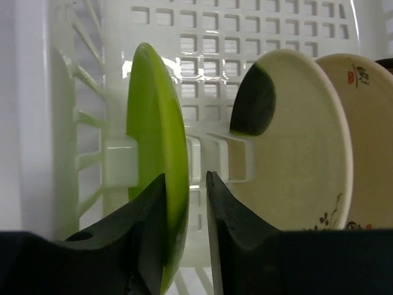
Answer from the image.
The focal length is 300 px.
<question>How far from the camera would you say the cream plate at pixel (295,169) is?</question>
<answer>Approximately 21 cm</answer>
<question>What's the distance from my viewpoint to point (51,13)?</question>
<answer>Approximately 10 cm</answer>
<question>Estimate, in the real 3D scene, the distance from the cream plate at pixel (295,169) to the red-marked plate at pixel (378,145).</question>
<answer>Approximately 5 cm</answer>
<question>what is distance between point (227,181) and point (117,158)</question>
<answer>Approximately 10 cm</answer>
